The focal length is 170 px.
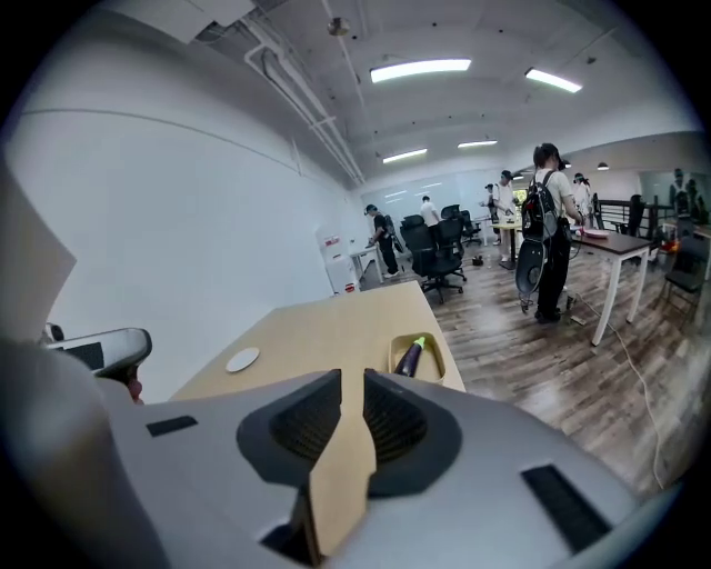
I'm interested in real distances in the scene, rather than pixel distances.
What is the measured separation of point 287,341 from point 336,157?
3233 mm

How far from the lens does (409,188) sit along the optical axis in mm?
4273

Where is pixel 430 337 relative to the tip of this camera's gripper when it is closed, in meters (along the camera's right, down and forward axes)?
(0.194, 0.078, 0.284)

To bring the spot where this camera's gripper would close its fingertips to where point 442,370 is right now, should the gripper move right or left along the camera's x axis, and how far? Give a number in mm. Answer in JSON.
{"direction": "right", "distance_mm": 196}

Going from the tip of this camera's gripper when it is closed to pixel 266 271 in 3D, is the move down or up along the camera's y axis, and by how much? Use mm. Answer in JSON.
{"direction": "up", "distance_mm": 152}

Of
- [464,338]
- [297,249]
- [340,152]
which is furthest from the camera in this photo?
[340,152]

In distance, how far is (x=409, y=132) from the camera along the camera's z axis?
3351 millimetres

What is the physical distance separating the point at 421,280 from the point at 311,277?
6.187ft

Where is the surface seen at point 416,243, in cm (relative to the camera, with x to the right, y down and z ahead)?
(76.0, -52.4, 202.2)

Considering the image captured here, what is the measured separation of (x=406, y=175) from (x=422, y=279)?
3.337 meters

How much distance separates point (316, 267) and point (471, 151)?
547.1 centimetres

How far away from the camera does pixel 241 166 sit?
965 millimetres

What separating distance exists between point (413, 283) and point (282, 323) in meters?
0.735

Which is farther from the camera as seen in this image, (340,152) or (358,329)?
(340,152)

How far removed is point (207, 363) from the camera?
0.590 meters

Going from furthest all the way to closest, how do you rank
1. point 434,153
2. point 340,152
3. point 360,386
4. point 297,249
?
1. point 434,153
2. point 340,152
3. point 297,249
4. point 360,386

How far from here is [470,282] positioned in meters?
2.143

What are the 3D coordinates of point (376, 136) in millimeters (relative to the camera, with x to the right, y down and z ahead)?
(500, -3728, 3357)

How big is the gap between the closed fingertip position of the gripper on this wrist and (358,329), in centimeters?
51.6

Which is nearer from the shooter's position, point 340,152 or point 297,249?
point 297,249

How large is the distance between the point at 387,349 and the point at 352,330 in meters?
0.183

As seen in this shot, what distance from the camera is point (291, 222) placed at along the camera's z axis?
5.077 ft

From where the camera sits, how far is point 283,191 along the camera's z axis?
149.0 centimetres

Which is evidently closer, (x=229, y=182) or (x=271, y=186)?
(x=229, y=182)

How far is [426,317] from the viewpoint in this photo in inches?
21.88

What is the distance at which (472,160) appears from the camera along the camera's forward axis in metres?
3.576

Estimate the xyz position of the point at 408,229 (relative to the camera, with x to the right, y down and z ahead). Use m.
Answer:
(0.678, -0.725, 2.063)
